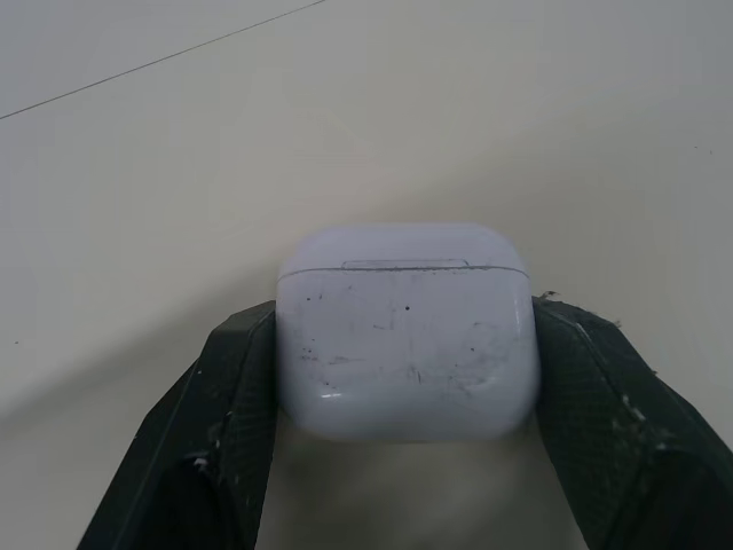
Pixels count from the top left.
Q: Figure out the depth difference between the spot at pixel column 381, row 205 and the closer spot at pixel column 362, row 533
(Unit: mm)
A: 33 mm
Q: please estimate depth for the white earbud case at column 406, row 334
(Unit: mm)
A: 79 mm
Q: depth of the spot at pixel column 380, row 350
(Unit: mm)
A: 78 mm
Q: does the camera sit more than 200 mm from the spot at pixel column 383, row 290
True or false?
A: false
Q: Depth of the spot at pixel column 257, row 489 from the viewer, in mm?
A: 70 mm
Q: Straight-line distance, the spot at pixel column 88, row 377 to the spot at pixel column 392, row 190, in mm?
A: 84 mm
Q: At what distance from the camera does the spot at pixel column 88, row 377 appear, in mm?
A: 97 mm
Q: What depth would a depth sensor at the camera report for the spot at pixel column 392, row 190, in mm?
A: 120 mm
